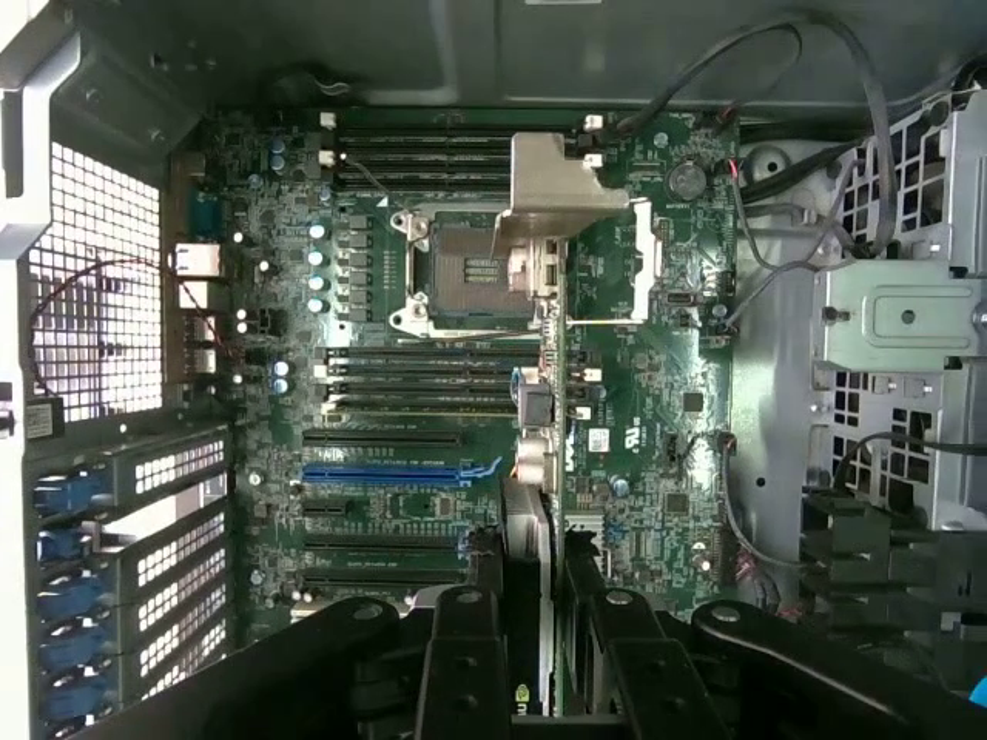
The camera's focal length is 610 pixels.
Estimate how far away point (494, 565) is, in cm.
13.2
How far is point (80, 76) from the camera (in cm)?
21.6
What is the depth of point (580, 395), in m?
0.336
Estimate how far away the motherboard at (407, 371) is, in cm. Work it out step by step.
Physical span ≈ 28.1 cm
Opposite edges: (230, 376), (729, 363)
Span in pixels = √((729 - 230)² + (376 - 363)²) = 499 px
Depth = focal length × physical span / span in pixels = 610 × 28.1 / 499 = 34.4 cm
